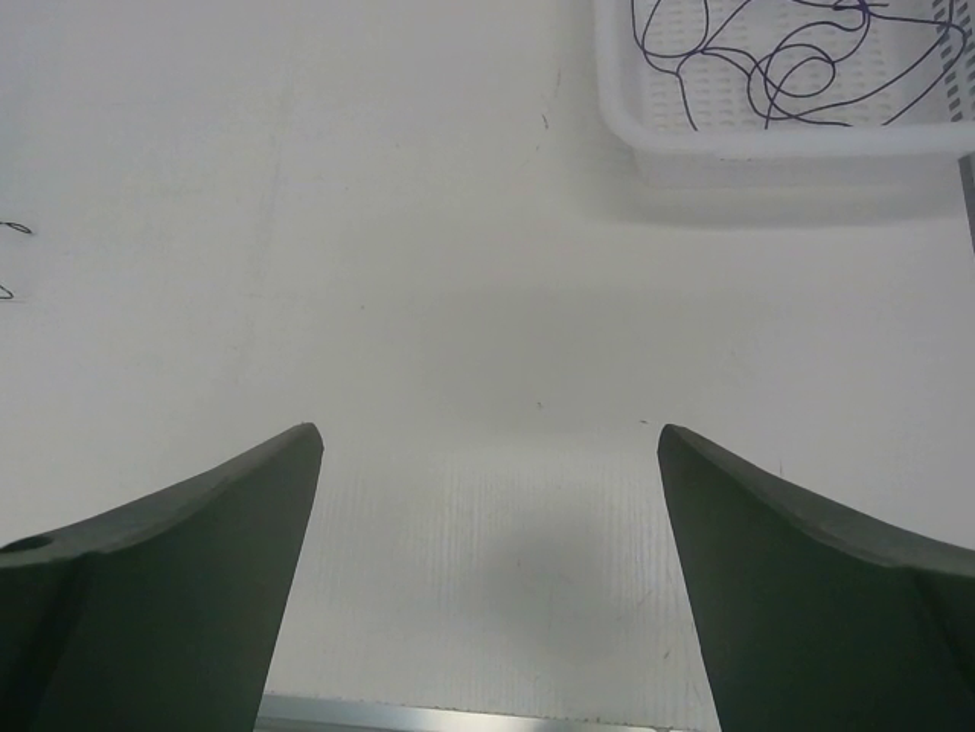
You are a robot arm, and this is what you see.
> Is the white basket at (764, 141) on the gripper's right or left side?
right
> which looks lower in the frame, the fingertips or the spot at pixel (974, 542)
the spot at pixel (974, 542)
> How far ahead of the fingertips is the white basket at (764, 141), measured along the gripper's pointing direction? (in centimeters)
22.9
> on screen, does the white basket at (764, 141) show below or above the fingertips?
above
